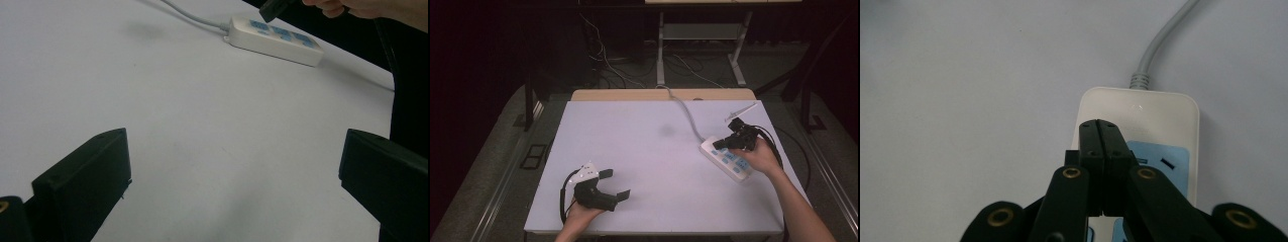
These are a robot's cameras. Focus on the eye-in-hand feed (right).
> Say the depth of the strip near <1141, 131>.
approx. 12.4cm
> What's the range from the camera to the point at <1251, 47>?
approx. 15.1cm
> Report the depth value at the point at <919, 168>.
approx. 18.4cm
> Which is the more faraway one, the point at <1147, 131> or the point at <1022, 84>?
the point at <1022, 84>
> Okay, the point at <1004, 161> versus the point at <870, 139>: which one's closer to the camera?
the point at <1004, 161>
> In this picture, how far from the camera is the point at <907, 114>?
approx. 20.5cm
> Length of the straight line joining the strip near <1141, 131> and the point at <1147, 131>?
approx. 0.3cm
> Please determine how far apart the point at <907, 114> and the point at <1022, 84> are.
approx. 11.8cm
